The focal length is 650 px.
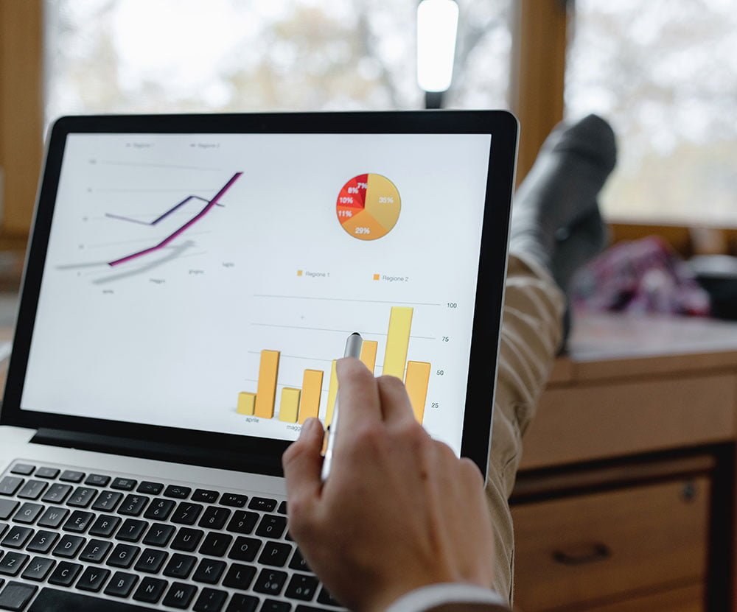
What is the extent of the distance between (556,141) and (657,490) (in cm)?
57

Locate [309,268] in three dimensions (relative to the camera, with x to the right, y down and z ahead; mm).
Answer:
(-40, -26, 452)

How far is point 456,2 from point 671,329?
733 mm

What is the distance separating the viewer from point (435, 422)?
409 millimetres

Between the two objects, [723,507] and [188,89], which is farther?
[188,89]

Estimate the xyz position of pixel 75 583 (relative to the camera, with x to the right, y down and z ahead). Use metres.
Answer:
(-0.15, 0.14, 0.34)

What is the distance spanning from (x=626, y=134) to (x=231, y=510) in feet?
5.24

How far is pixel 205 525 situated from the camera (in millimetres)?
372

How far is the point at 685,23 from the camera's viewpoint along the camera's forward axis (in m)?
1.66

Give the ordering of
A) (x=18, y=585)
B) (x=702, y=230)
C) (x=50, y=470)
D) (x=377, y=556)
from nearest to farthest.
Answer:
(x=377, y=556)
(x=18, y=585)
(x=50, y=470)
(x=702, y=230)

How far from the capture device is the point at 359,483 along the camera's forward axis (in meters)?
0.28

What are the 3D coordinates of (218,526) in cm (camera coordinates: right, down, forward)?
(-9, 13, 37)

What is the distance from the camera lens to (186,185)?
48 centimetres

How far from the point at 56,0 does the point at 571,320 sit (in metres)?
1.06

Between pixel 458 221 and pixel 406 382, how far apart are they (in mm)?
111

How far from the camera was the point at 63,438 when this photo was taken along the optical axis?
1.51ft

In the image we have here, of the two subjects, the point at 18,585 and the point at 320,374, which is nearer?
the point at 18,585

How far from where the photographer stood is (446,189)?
436mm

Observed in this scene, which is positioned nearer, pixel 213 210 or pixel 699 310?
pixel 213 210

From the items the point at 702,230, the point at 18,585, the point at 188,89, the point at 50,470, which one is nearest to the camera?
the point at 18,585

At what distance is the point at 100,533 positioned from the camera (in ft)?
1.21

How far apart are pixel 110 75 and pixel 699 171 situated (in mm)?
1478

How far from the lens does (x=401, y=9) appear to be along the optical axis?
138 centimetres
